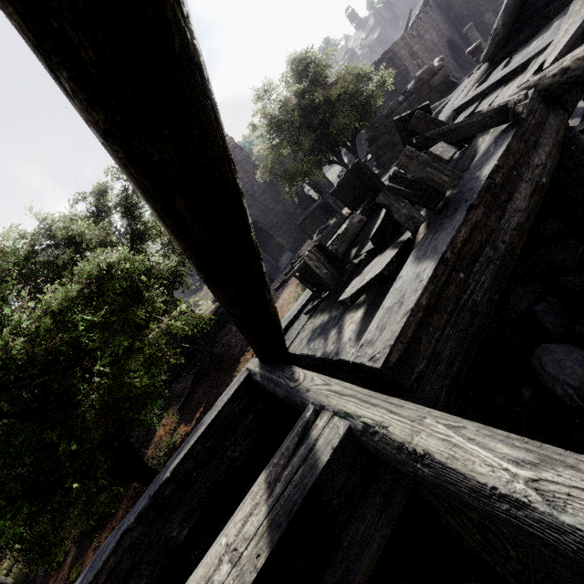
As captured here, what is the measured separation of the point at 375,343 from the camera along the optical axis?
2.44 meters

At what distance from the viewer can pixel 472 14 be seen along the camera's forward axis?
23.5m

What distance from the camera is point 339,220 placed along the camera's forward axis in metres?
13.9

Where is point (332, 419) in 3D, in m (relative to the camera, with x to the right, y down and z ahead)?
(0.31, 0.97, 2.22)

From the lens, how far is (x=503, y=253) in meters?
2.88

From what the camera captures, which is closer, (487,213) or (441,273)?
(441,273)

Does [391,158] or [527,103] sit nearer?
[527,103]

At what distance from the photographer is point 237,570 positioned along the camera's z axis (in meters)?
1.87

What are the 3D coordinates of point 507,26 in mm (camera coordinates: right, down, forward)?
(4914, -6056, 6648)

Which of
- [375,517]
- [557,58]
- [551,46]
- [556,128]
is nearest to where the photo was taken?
[375,517]

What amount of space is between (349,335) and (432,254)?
1.15 m

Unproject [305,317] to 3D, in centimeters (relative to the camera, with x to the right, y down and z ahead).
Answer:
(20, 38, 445)

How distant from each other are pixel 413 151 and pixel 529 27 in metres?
7.09

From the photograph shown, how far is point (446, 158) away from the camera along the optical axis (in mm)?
2828

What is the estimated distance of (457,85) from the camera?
1144cm

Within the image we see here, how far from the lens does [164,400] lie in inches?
550

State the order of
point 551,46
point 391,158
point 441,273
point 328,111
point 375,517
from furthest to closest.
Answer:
1. point 391,158
2. point 328,111
3. point 551,46
4. point 441,273
5. point 375,517

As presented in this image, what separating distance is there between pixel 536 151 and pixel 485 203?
4.50 ft

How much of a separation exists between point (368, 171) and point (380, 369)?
4134 mm

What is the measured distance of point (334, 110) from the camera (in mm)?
13344

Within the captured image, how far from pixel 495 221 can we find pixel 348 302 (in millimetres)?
1703

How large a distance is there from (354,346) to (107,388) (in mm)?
4492

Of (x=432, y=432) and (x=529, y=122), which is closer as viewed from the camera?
(x=432, y=432)
